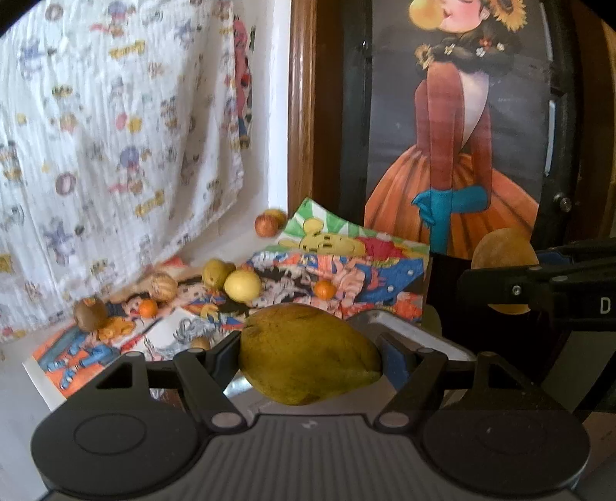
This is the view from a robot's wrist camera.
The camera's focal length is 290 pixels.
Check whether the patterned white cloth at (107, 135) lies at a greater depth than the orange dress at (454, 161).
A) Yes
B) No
B) No
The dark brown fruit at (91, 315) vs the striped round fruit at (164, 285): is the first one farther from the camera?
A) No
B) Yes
A) No
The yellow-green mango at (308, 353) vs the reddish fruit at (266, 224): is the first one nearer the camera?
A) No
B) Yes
B) Yes
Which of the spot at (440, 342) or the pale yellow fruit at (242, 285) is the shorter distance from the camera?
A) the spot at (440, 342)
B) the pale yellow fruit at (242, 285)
A) the spot at (440, 342)
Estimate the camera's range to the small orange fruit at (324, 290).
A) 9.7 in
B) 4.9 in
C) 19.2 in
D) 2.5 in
C) 19.2 in
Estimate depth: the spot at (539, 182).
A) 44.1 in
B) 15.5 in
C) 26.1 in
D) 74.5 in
C) 26.1 in
